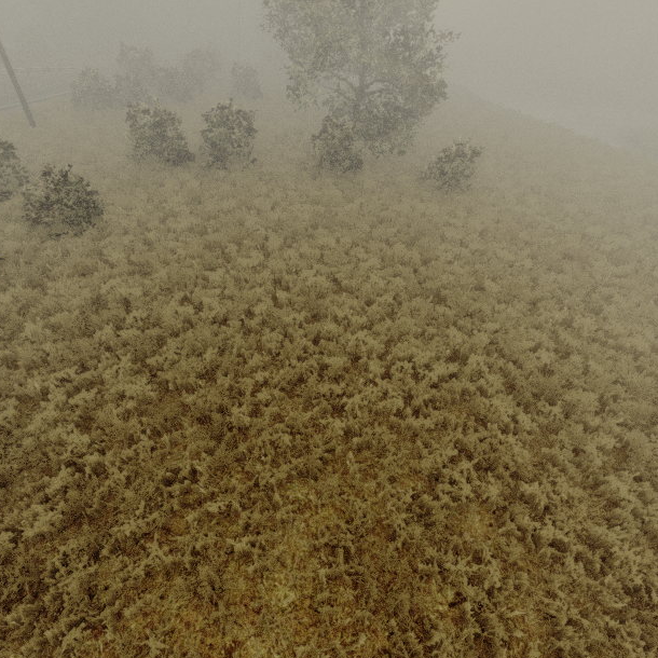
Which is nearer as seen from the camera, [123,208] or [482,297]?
[482,297]

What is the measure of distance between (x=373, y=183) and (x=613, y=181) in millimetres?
13826

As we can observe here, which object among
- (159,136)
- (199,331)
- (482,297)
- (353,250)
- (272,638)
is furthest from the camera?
(159,136)

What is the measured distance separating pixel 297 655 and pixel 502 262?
41.0ft

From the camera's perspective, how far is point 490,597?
4884mm

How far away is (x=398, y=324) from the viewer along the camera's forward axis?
9.68 m

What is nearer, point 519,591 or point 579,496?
point 519,591

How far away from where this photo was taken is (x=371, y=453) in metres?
6.89

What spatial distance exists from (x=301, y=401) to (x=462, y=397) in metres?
3.66

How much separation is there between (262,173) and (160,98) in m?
18.0

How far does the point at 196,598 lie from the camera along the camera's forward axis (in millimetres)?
5091

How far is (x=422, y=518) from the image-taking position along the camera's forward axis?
606 cm

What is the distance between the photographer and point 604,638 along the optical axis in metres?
4.86

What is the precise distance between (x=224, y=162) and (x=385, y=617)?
19177 millimetres

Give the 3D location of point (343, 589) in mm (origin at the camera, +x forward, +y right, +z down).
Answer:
(5253, 224, 3947)

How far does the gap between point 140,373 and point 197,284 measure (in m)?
3.67

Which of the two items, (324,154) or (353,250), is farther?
(324,154)

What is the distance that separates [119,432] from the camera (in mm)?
6662

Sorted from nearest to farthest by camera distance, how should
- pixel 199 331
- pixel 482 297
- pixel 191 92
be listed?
1. pixel 199 331
2. pixel 482 297
3. pixel 191 92

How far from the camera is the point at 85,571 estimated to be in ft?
16.6

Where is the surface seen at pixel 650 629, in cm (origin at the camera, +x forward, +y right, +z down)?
(485, 454, 424)
